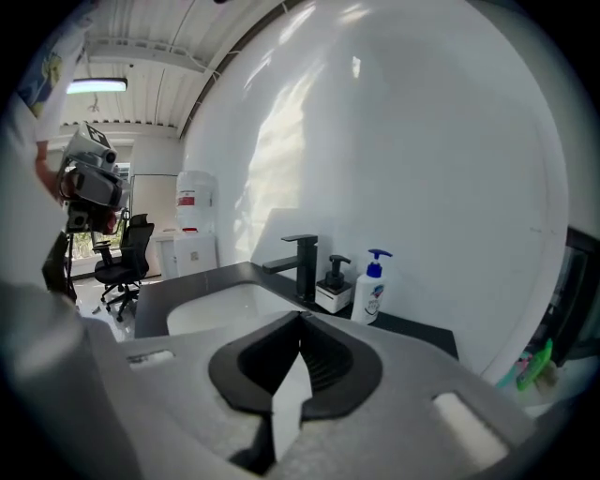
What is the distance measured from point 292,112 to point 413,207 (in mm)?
523

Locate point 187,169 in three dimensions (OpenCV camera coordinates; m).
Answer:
(-1.705, -1.095, 1.640)

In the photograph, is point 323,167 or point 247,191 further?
point 247,191

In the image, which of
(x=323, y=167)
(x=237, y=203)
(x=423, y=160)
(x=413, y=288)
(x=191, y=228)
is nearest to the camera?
(x=423, y=160)

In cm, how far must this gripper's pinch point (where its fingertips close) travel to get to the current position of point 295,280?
40.8

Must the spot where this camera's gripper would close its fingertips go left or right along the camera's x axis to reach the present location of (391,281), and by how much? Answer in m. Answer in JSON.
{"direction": "right", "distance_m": 0.226}

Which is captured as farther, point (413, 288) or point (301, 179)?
point (301, 179)

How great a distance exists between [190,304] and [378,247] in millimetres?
536

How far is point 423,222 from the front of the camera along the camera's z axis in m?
0.249

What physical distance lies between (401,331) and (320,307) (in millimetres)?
206

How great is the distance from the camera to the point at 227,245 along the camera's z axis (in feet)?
2.804

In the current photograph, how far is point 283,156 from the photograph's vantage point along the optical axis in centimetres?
47.0

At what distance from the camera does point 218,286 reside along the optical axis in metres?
0.424

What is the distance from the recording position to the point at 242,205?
2.238 feet

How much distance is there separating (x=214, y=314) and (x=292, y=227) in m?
0.381

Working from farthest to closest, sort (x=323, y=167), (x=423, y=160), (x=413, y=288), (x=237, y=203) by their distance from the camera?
(x=237, y=203), (x=323, y=167), (x=413, y=288), (x=423, y=160)

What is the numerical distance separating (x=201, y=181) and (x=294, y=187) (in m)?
0.836

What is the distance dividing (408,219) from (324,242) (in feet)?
0.746

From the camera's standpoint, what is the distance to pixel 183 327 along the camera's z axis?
0.273 meters

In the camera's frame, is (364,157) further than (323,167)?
No

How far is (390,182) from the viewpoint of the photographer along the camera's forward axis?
280 mm

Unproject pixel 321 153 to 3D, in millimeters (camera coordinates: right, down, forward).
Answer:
(58, -266, 379)

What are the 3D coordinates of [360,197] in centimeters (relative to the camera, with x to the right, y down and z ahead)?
(14.7, -11.3, 33.1)

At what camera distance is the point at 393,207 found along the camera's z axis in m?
0.285

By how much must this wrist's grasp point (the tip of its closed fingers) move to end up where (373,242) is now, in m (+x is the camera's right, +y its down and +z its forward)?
(0.183, -0.053, 0.219)

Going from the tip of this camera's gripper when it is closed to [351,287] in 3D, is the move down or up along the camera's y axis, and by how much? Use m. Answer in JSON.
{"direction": "down", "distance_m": 0.061}

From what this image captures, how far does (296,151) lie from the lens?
43.2 centimetres
